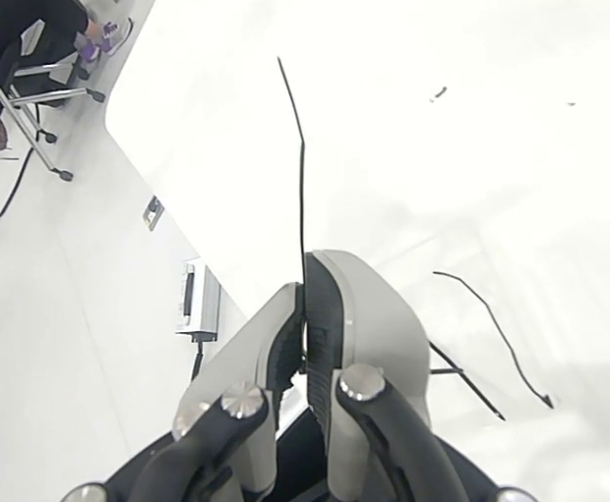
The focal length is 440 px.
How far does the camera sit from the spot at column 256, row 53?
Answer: 423 millimetres, roughly.
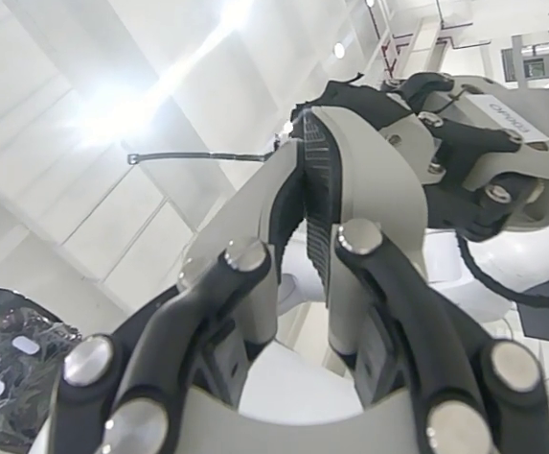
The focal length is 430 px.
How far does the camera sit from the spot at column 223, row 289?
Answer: 82 millimetres, roughly.
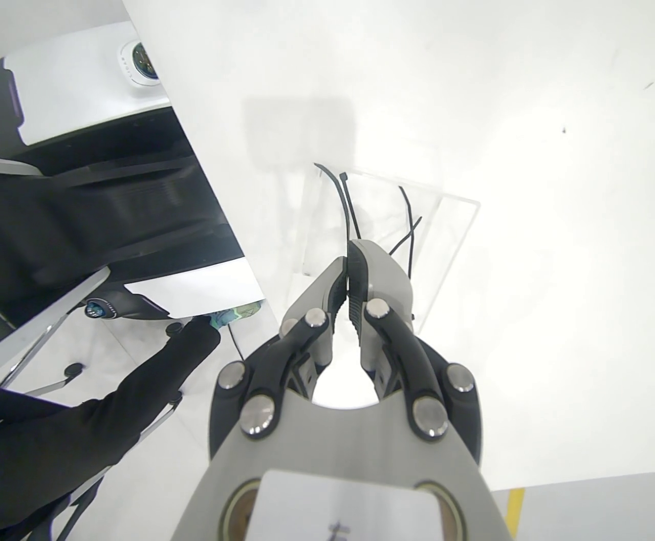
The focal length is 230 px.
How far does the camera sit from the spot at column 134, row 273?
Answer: 533 millimetres, roughly.
